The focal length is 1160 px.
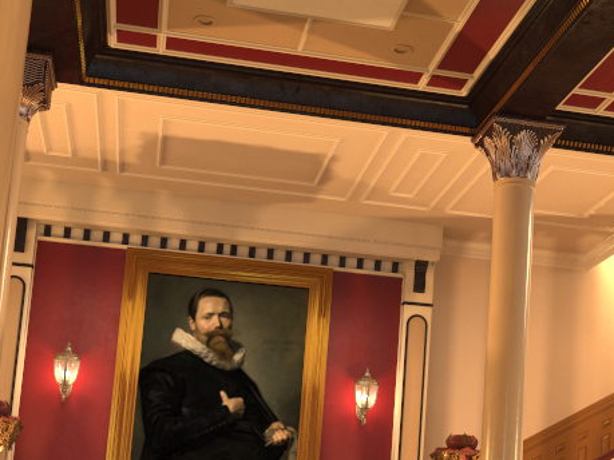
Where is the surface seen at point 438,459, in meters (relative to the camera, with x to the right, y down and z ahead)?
(1.26, 2.14, 10.67)

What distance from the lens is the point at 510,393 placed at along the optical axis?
9.54 meters

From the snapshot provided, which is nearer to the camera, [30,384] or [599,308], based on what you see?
[30,384]

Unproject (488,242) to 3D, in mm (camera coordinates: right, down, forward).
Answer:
(2409, 169, 15294)

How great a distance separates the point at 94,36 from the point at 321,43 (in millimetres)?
1830

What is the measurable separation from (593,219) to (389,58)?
16.9 ft

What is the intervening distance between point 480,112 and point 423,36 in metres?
1.26

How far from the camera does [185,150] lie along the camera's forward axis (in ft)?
42.0

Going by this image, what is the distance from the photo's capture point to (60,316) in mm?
14106

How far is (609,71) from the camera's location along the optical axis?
9817 millimetres

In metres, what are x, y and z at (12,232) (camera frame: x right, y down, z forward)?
(-2.29, 0.04, 9.42)

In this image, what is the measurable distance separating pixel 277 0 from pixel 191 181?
486cm

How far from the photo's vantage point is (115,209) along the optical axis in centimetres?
1415

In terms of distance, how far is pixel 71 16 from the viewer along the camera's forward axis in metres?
8.98

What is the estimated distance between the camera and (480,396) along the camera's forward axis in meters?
14.8

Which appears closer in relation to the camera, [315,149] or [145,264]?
[315,149]

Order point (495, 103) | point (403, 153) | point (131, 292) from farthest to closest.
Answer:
point (131, 292) → point (403, 153) → point (495, 103)

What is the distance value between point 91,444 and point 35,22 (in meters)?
6.17

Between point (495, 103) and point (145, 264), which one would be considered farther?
point (145, 264)

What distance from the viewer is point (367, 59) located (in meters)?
9.98

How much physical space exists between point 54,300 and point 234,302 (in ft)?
7.02

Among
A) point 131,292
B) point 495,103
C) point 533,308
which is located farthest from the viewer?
point 533,308

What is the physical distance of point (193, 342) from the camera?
46.7 feet
